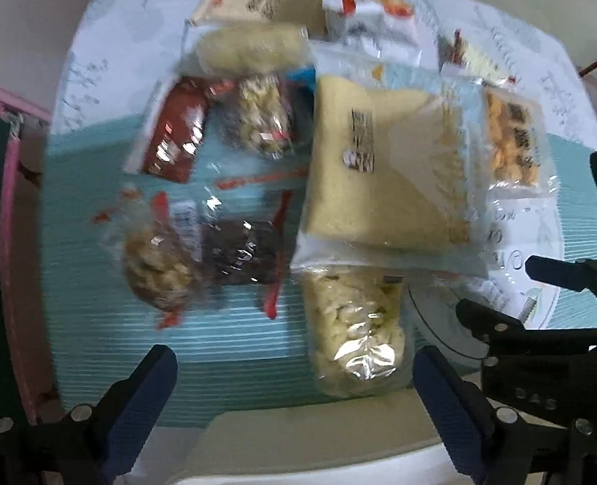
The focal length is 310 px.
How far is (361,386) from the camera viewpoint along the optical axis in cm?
18.0

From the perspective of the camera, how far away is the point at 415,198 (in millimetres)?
168

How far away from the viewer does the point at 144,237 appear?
196 millimetres

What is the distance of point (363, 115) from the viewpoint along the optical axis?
0.18m

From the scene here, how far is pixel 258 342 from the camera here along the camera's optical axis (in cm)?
19.7

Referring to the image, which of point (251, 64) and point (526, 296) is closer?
point (251, 64)

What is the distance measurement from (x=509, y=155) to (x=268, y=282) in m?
0.21

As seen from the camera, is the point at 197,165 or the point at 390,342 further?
the point at 197,165

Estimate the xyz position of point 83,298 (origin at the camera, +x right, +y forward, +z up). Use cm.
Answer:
(-15.7, 18.6, -3.8)

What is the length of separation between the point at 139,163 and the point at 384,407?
9.59 inches

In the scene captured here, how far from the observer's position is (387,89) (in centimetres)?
19.3

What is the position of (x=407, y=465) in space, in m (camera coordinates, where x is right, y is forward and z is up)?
(0.090, 0.193, -0.178)

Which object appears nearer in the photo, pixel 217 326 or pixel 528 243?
pixel 217 326

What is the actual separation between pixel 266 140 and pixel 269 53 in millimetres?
72

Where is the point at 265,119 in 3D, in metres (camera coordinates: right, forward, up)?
(-0.021, 0.193, 0.081)

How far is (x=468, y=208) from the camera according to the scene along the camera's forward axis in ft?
0.57

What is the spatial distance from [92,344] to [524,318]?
0.36 meters

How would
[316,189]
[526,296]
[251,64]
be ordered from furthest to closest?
[526,296] → [251,64] → [316,189]

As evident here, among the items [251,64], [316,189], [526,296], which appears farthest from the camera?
[526,296]

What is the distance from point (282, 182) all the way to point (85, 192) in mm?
151

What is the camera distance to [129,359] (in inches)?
7.28

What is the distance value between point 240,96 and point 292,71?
0.04 metres

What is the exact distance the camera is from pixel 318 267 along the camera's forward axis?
0.544 feet
